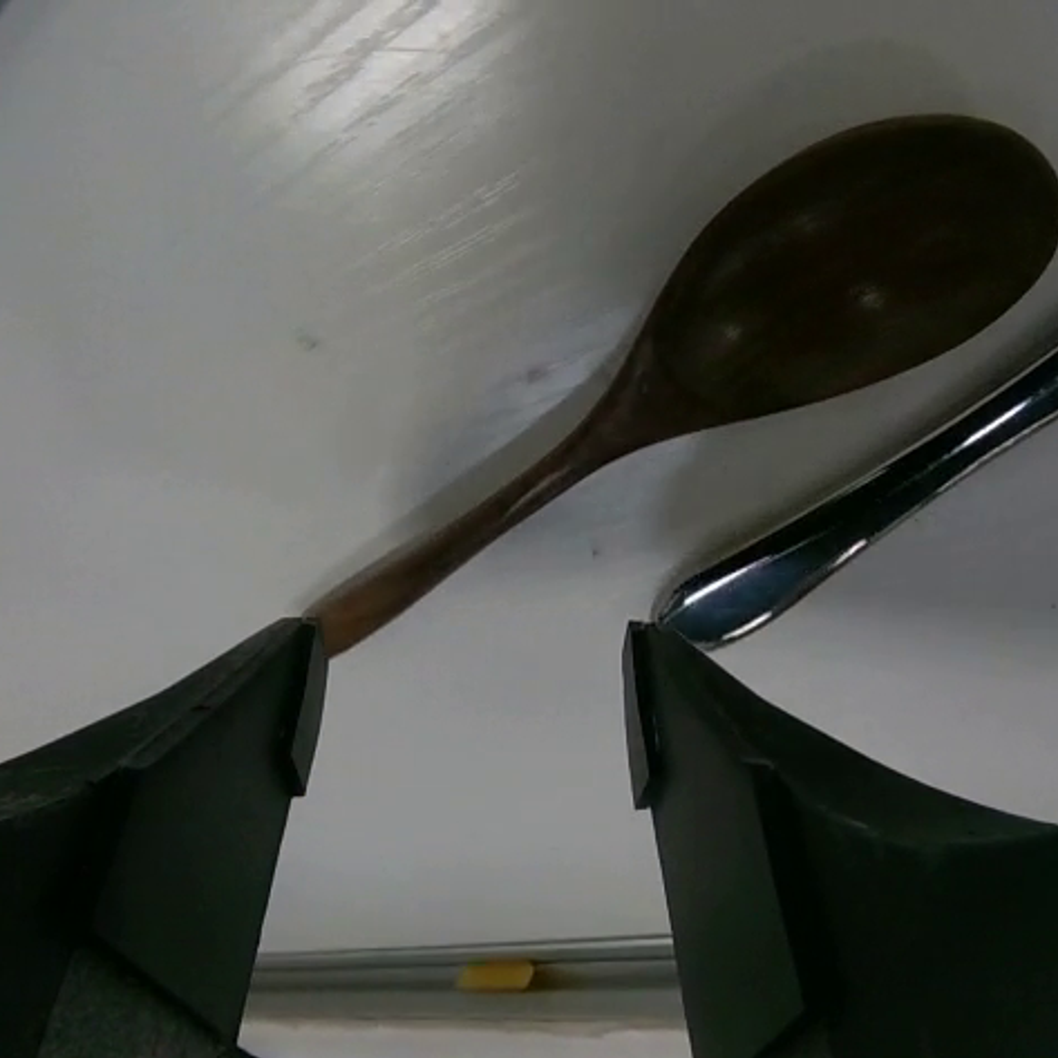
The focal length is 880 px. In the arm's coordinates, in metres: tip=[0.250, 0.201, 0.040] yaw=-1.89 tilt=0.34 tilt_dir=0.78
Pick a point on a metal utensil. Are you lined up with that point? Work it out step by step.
Metal utensil: pixel (761, 580)
Going straight down, the gripper lands at: (512, 554)
Gap right in the picture ≈ 0.045 m
Gap up in the picture ≈ 0.007 m (measured parallel to the ground, though from here the point appears below the landing spot)
Picture right, in the arm's axes = (cos(yaw), sin(yaw)) = (cos(-1.89), sin(-1.89)) = (-0.314, -0.949)
Picture up, in the arm's axes = (-sin(yaw), cos(yaw)) = (0.949, -0.314)
Move = gap right * picture right + gap up * picture up = 0.045 * (-0.314, -0.949) + 0.007 * (0.949, -0.314) = (-0.007, -0.045) m
Target = tip + move = (0.250, 0.201) + (-0.007, -0.045) = (0.243, 0.156) m
Length of the move = sqrt((-0.007)^2 + (-0.045)^2) = 0.046 m
Lined up (within 0.02 m)? 0.046 >= 0.02, so no
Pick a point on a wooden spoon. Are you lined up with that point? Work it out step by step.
Wooden spoon: pixel (884, 244)
Going straight down, the gripper lands at: (512, 554)
Gap right in the picture ≈ 0.048 m
Gap up in the picture ≈ 0.073 m
Picture right, in the arm's axes = (cos(yaw), sin(yaw)) = (cos(-1.89), sin(-1.89)) = (-0.314, -0.949)
Picture up, in the arm's axes = (-sin(yaw), cos(yaw)) = (0.949, -0.314)
Move = gap right * picture right + gap up * picture up = 0.048 * (-0.314, -0.949) + 0.073 * (0.949, -0.314) = (0.054, -0.068) m
Target = tip + move = (0.250, 0.201) + (0.054, -0.068) = (0.304, 0.133) m
Length of the move = sqrt(0.054^2 + (-0.068)^2) = 0.087 m
Lined up (within 0.02 m)? 0.087 >= 0.02, so no
